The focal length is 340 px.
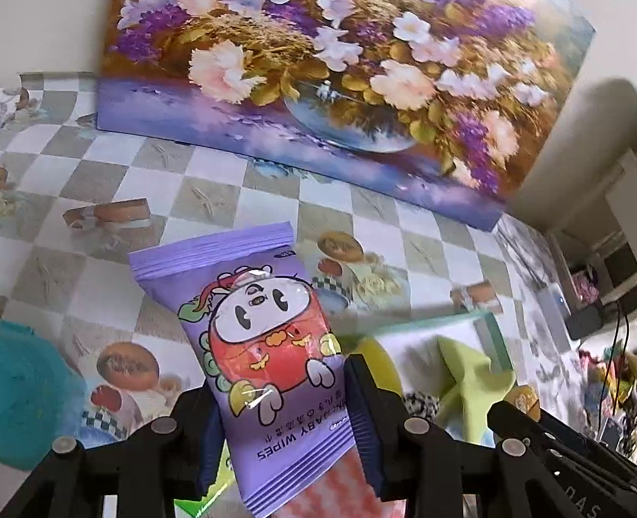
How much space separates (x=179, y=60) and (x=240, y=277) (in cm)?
32.7

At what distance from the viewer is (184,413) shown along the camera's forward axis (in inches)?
3.07

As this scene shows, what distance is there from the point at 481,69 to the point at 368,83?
149 millimetres

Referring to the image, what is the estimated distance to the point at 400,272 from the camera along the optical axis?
37.3cm

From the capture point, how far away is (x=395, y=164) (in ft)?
1.35

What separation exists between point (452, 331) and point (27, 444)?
396 mm

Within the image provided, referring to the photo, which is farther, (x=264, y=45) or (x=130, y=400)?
(x=264, y=45)

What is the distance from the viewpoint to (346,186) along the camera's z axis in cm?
42.1

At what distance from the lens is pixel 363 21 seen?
294mm

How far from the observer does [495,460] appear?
63mm

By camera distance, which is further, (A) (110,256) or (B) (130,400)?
(A) (110,256)

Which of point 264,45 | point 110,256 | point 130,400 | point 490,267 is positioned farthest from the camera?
point 490,267

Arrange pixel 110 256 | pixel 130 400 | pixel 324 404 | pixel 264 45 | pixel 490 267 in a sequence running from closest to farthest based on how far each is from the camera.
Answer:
pixel 324 404 → pixel 130 400 → pixel 110 256 → pixel 264 45 → pixel 490 267

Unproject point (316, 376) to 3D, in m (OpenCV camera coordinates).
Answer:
(0.000, 0.037, 0.100)

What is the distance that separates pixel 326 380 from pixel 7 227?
0.35m

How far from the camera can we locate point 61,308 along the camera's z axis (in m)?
0.22

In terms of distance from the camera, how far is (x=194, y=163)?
1.170 feet

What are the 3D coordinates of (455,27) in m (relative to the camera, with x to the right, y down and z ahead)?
(0.165, -0.268, 0.296)

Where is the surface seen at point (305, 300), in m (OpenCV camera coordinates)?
(-0.004, 0.013, 0.105)

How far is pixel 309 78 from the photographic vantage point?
33.4cm

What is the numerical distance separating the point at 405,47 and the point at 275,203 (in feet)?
0.78

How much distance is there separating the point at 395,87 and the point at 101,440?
17.63 inches

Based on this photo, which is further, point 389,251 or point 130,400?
point 389,251
